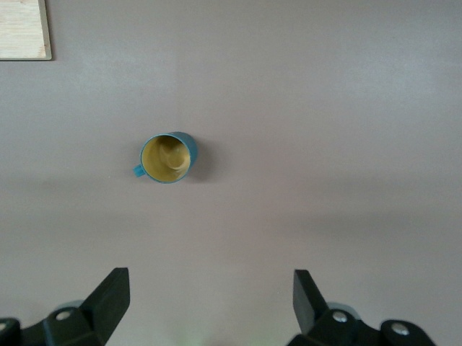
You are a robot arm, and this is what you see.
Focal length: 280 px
In the wrist-mounted camera's picture, how far above or below the tool's aim does the cup appear (m)? A rough figure will do. Count up as positive. 0.05
how much further forward from the jaw tips to the cup
Report lengths in m. A rough figure will do. 0.39
Looking at the image, how far left or right of the fingertips is the cup (m)? A rough figure will do. Positive means right. -0.11
